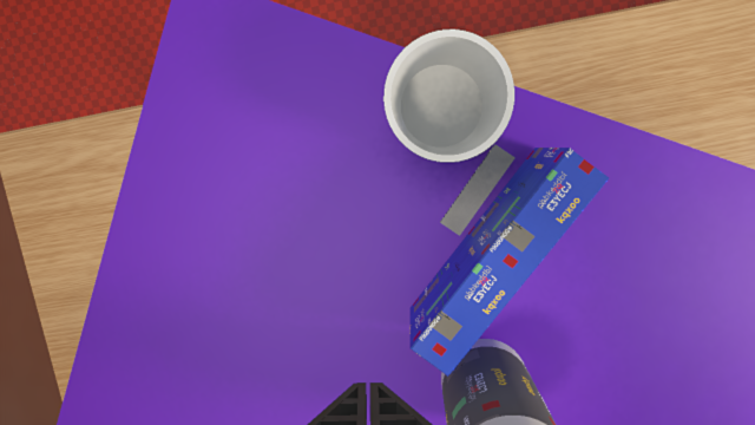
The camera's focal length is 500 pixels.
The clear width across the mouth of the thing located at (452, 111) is 0.067 meters.
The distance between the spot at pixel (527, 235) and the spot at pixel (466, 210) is 0.079 meters.
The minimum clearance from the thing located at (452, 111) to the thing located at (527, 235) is 0.034 meters.
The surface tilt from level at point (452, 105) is 0 degrees.
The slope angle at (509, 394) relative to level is 90 degrees.
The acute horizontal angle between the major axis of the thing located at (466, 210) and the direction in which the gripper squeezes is 56 degrees.
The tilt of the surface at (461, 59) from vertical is 6 degrees.
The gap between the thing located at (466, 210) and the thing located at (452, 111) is 0.014 meters.
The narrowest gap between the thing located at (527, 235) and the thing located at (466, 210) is 0.005 meters.
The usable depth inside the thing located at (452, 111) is 0.068 meters.
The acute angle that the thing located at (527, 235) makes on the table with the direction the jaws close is 53 degrees.
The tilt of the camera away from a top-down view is 8 degrees.
